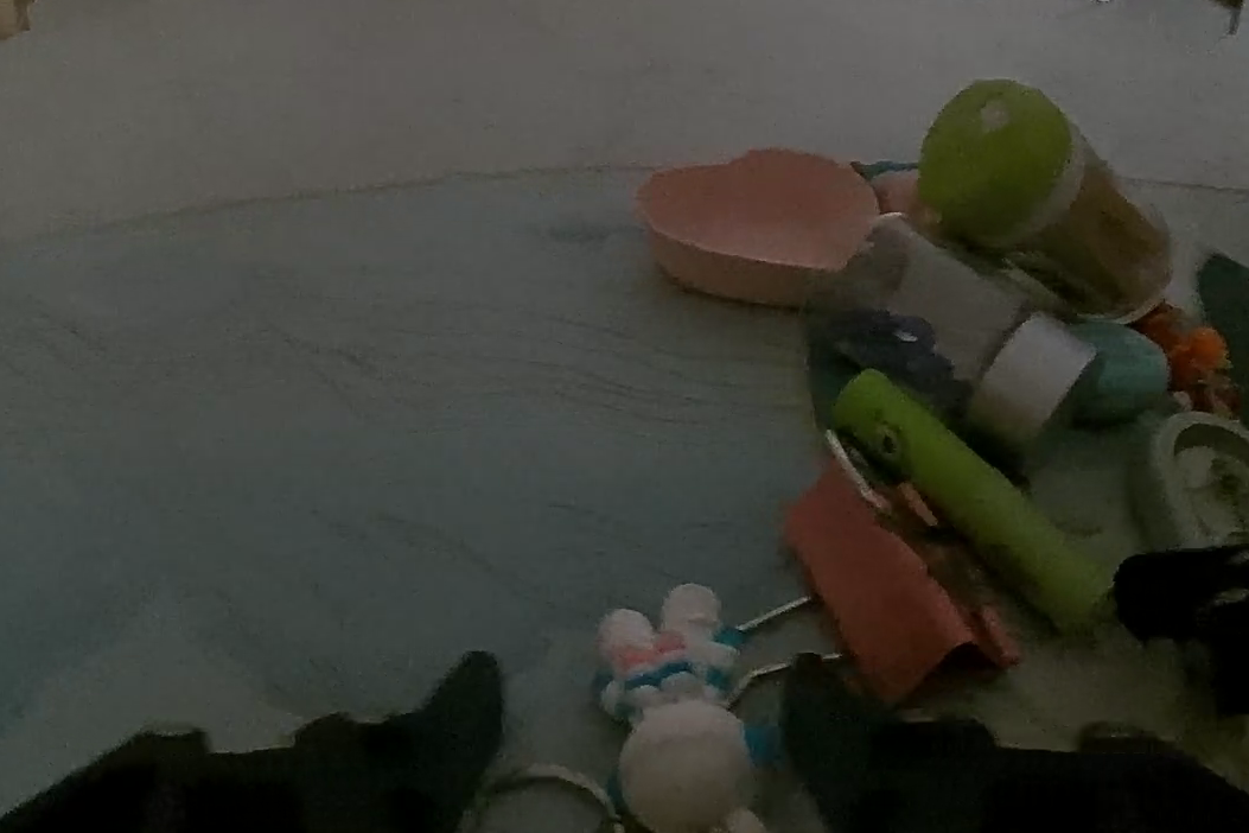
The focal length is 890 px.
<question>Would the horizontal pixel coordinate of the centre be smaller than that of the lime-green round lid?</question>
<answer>yes</answer>
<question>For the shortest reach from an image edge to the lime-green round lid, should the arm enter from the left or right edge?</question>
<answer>right</answer>
